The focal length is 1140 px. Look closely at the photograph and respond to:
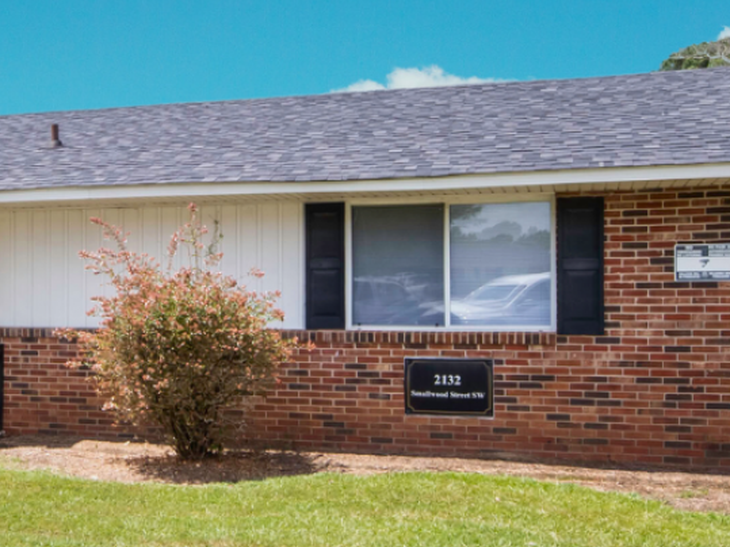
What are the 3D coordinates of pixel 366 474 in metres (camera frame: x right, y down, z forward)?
(-0.03, 1.50, 8.85)

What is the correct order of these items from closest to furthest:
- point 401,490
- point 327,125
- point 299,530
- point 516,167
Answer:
1. point 299,530
2. point 401,490
3. point 516,167
4. point 327,125

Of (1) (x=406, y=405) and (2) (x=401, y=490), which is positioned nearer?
(2) (x=401, y=490)

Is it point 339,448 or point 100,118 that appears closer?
point 339,448

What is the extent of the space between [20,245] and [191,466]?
3197 millimetres

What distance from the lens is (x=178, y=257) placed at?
10542 mm

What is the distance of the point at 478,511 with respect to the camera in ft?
24.9

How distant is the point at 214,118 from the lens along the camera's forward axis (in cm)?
1326

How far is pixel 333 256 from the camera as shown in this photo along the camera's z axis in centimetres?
1028

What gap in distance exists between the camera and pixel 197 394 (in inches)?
347

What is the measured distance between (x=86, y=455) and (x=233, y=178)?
9.01 feet

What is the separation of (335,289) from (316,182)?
998 millimetres

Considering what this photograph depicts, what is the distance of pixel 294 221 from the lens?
10441 millimetres

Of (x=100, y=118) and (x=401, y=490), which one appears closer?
(x=401, y=490)

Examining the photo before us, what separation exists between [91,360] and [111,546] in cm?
332

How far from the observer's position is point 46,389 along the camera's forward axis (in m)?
10.7

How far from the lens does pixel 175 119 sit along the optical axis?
1338 centimetres

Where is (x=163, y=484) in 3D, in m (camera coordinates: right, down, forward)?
(-1.48, 1.54, 8.29)

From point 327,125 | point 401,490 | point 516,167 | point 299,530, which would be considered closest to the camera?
point 299,530

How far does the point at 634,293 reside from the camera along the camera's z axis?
9989 millimetres

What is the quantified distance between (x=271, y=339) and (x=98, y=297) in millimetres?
2248

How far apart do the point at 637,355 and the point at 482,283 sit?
1306 millimetres

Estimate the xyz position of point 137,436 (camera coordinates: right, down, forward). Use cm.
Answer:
(-209, 151, 1038)
